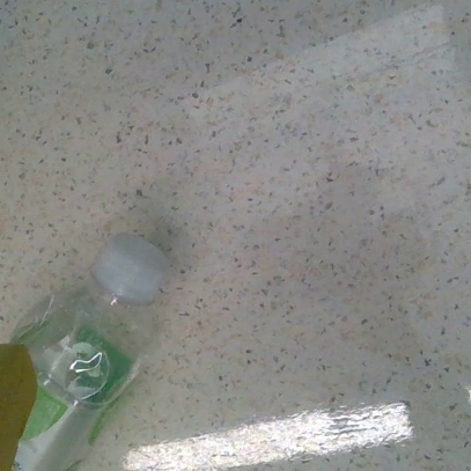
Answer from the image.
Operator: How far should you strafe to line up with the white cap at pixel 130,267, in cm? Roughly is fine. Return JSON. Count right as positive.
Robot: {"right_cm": -5}
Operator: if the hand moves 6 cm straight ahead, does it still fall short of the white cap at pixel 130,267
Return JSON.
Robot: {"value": true}
